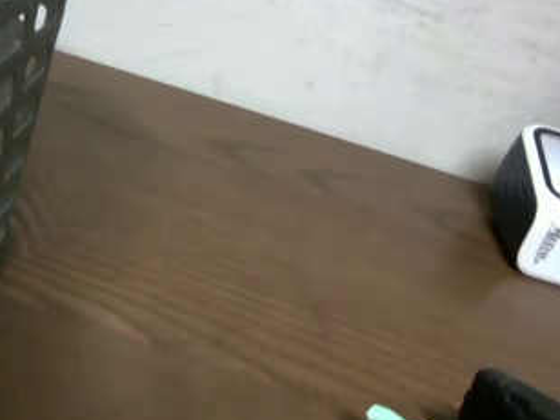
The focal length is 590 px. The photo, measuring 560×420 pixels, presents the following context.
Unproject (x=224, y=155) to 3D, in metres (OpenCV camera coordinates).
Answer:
(-0.051, -0.048, 0.520)

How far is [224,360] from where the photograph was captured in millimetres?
328

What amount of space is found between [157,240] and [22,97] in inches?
6.91

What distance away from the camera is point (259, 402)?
314 mm

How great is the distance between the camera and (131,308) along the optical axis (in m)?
0.334

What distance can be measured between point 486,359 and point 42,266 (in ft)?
0.948

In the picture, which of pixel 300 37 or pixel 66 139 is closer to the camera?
pixel 66 139

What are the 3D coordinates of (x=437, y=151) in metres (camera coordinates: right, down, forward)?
(0.155, -0.059, 0.632)

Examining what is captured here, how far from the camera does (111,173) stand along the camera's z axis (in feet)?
1.436

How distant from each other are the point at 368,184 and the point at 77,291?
312mm

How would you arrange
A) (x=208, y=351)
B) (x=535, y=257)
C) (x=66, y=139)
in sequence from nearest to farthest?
1. (x=208, y=351)
2. (x=66, y=139)
3. (x=535, y=257)

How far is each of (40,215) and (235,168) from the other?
185mm

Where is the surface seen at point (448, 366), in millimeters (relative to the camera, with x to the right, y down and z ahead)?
(101, 97, 392)

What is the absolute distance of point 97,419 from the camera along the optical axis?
271 millimetres

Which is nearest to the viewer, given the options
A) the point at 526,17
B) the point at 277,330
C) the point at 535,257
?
the point at 277,330

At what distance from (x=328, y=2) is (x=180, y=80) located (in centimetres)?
16.5

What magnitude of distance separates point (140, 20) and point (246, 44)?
0.358 feet

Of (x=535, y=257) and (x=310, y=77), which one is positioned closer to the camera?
(x=535, y=257)

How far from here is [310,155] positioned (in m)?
0.574

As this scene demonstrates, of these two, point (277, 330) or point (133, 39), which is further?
point (133, 39)

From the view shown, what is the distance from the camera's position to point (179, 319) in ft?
1.119

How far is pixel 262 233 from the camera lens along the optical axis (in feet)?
1.449

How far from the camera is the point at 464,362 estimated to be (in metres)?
0.401
